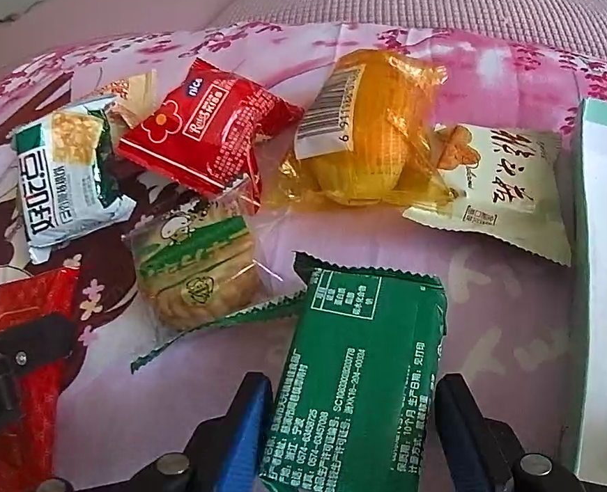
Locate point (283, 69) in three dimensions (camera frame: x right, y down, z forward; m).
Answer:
(-0.015, -0.119, 0.272)

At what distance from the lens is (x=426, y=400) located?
102 millimetres

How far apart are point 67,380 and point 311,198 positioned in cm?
12.7

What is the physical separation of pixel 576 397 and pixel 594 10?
391 millimetres

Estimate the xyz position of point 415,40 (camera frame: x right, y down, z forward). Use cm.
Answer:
(7.7, -15.0, 27.8)

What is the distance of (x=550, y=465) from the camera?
0.07 metres

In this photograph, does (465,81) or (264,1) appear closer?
(465,81)

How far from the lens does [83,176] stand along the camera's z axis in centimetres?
18.7

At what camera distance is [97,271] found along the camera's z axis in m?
0.19

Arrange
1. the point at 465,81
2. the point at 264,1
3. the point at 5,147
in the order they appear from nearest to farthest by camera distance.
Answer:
the point at 465,81 → the point at 5,147 → the point at 264,1

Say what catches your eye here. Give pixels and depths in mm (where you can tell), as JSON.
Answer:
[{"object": "cream pouch", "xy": [502, 197], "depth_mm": 154}, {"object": "orange-wrapped cake", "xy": [363, 135], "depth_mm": 154}, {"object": "green-and-white cracker bag", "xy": [74, 177], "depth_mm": 188}, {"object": "clear-wrapped round biscuit", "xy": [196, 281]}, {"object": "teal-rimmed tray", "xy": [587, 281], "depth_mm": 109}, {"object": "green wafer packet", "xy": [363, 385], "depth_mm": 106}]

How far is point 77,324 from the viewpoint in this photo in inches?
6.69

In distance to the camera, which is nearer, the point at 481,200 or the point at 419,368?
the point at 419,368

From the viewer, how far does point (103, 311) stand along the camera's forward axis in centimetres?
17.2

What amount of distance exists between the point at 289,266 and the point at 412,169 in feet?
0.20

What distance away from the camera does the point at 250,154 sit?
19.0 centimetres

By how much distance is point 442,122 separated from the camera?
21.1 cm

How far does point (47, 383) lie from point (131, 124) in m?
0.14
